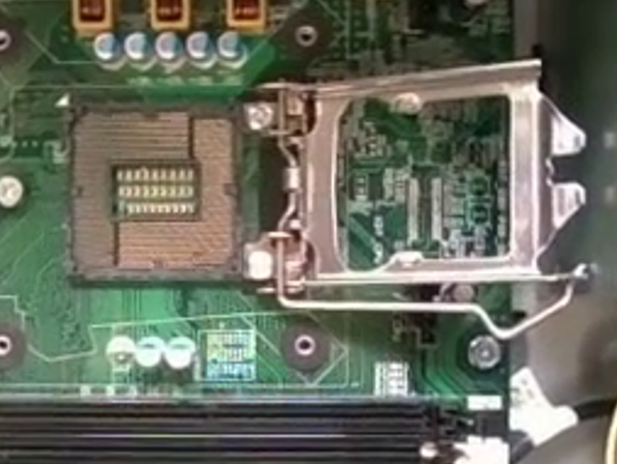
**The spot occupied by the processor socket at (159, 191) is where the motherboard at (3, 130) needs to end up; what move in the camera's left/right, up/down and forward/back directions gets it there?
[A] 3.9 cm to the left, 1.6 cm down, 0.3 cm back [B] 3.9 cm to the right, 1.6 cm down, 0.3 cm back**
B

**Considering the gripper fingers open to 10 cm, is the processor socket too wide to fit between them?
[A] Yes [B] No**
B

